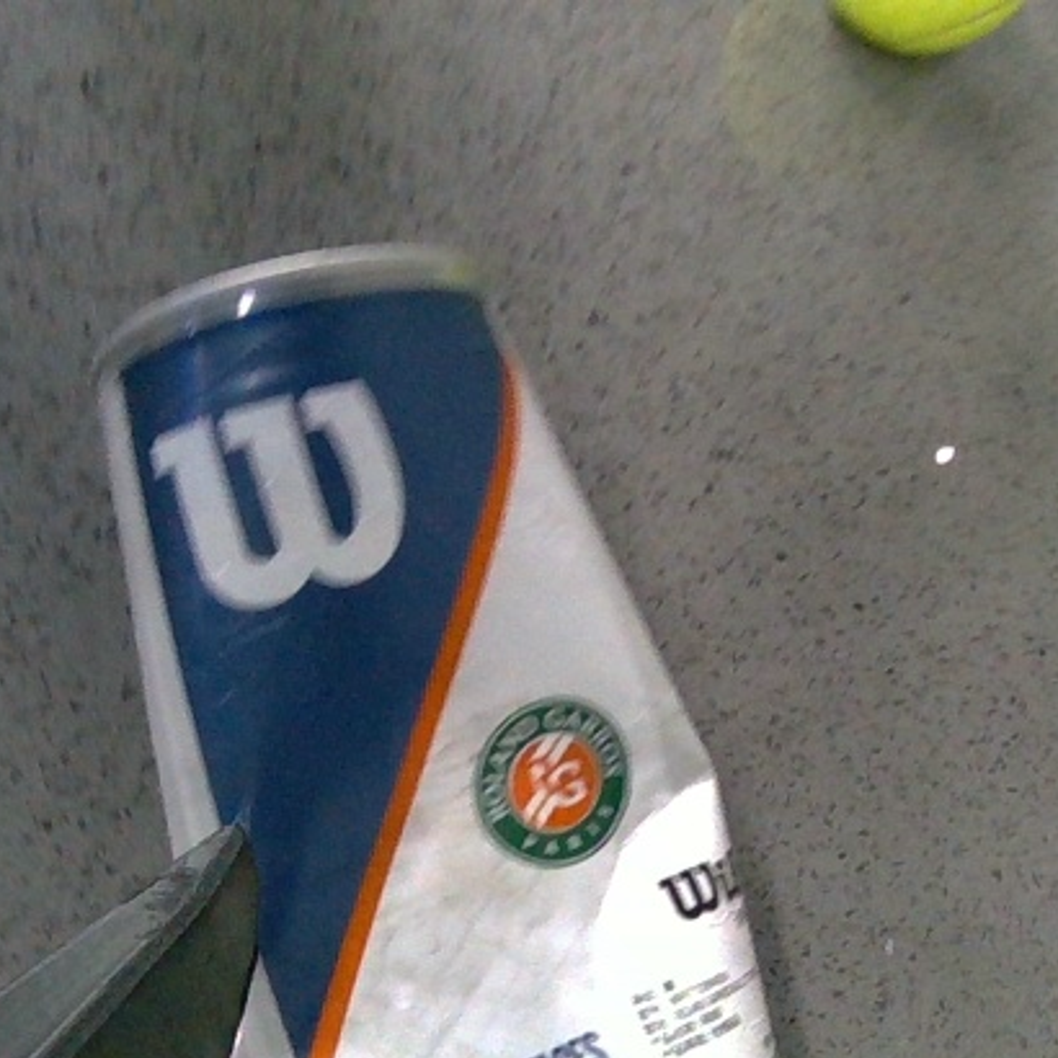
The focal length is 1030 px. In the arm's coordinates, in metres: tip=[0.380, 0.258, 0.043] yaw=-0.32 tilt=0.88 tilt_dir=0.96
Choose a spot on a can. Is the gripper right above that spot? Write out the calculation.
Can: at (504, 1033)
Spot straight below the gripper: (502, 893)
Error right in the image ≈ 0.001 m
Error up in the image ≈ -0.020 m
Image right, in the arm's axes = (cos(yaw), sin(yaw)) = (cos(-0.32), sin(-0.32)) = (0.949, -0.315)
Image up, in the arm's axes = (-sin(yaw), cos(yaw)) = (0.315, 0.949)
Move = error right × image right + error up × image up = 0.001 × (0.949, -0.315) + (-0.020) × (0.315, 0.949) = (-0.005, -0.019) m
New position = tip + move = (0.380, 0.258) + (-0.005, -0.019) = (0.375, 0.239) m
Length of the move = √((-0.005)² + (-0.019)²) = 0.01965 m
Lined up (within 0.02 m)? 0.01965 < 0.02, so yes
